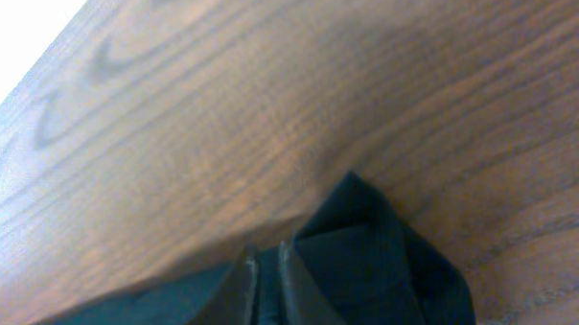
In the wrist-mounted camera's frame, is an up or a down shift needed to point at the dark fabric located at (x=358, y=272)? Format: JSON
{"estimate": "down"}
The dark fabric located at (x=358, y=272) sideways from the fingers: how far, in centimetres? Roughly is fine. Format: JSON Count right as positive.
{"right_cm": 3}
